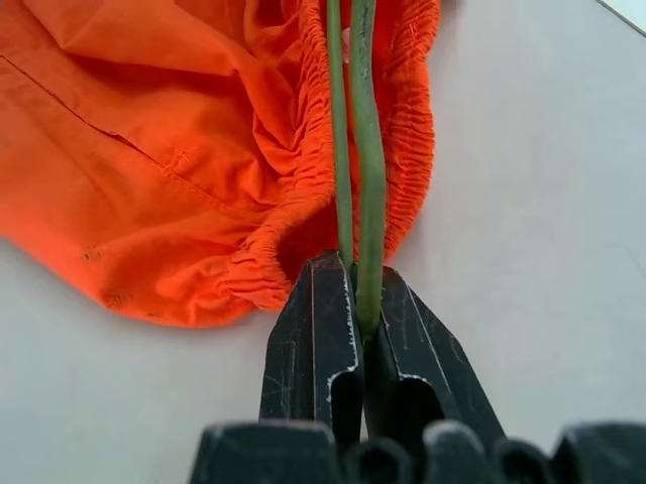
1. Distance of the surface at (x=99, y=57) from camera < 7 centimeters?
nope
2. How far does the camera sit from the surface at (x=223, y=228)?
About 12.2 centimeters.
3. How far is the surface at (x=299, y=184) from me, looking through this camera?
It's roughly 9.7 centimeters from the lens.
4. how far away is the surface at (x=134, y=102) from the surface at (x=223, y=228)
approx 6.6 centimeters
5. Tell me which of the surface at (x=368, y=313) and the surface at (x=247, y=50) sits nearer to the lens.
The nearer one is the surface at (x=368, y=313).
